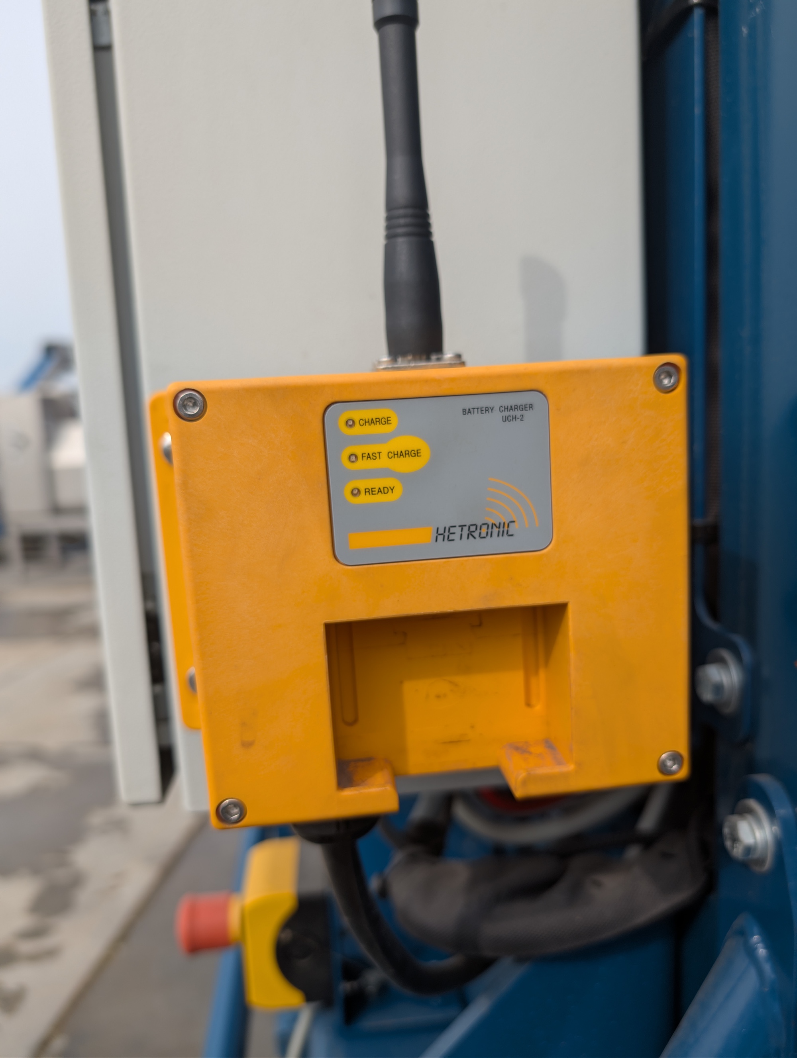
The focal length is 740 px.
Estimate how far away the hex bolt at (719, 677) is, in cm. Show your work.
Edges: (724, 648), (724, 715)
Real size ≈ 3.1 cm
Size in the image = 715 − 648 = 67 px
Depth = focal length × real size / size in the image = 740 × 3.1 / 67 = 34.2 cm
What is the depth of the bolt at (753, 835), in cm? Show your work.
Edges: (754, 799), (754, 871)
Real size ≈ 3.2 cm
Size in the image = 871 − 799 = 72 px
Depth = focal length × real size / size in the image = 740 × 3.2 / 72 = 32.9 cm
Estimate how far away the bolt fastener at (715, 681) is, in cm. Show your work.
Edges: (723, 648), (723, 715)
Real size ≈ 3.1 cm
Size in the image = 715 − 648 = 67 px
Depth = focal length × real size / size in the image = 740 × 3.1 / 67 = 34.2 cm
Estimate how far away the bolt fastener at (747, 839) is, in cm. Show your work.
Edges: (753, 798), (753, 870)
Real size ≈ 3.2 cm
Size in the image = 870 − 798 = 72 px
Depth = focal length × real size / size in the image = 740 × 3.2 / 72 = 32.9 cm
